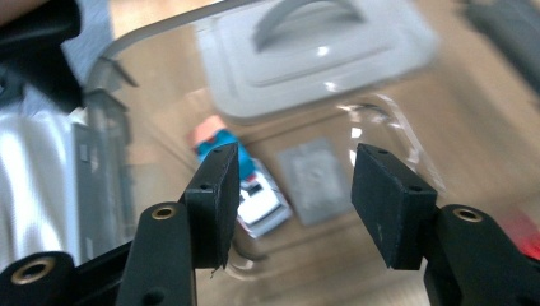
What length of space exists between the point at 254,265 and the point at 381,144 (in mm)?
155

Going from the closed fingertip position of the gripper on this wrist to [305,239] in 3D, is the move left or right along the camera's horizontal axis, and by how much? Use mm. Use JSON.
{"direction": "right", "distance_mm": 20}

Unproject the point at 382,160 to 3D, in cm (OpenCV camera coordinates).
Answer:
(3.7, 0.2, 9.0)

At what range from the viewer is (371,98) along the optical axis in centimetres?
27.2

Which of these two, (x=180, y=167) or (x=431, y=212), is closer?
(x=431, y=212)

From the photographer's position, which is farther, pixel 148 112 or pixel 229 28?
pixel 229 28

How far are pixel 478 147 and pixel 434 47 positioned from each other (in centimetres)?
11.3

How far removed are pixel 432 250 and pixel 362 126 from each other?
203mm

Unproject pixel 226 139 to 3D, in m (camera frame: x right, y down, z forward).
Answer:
(-0.033, -0.010, 0.210)

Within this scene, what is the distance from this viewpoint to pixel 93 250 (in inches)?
5.13

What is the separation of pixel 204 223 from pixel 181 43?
0.975 feet

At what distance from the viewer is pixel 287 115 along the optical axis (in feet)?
0.888

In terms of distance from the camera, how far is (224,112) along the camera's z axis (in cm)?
27.4

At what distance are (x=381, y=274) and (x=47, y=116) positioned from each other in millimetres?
404

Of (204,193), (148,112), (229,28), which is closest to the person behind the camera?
(204,193)

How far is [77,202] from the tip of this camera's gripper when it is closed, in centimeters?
10.9

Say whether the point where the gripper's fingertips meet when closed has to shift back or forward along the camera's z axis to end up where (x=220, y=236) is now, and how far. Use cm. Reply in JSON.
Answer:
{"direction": "back", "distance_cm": 3.6}

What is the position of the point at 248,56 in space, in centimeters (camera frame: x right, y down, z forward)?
(-2.2, -10.3, 29.7)

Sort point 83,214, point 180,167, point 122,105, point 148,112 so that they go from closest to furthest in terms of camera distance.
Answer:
1. point 83,214
2. point 122,105
3. point 148,112
4. point 180,167

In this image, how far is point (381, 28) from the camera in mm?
298

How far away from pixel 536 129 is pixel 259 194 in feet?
0.850

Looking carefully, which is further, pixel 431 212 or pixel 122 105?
pixel 122 105

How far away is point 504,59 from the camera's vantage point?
6.26 inches

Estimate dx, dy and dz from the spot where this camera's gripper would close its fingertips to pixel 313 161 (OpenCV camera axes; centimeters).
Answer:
(3.1, 0.1, 13.8)

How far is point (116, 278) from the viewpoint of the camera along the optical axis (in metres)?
0.067

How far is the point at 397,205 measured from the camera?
0.247ft

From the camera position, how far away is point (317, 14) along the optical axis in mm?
312
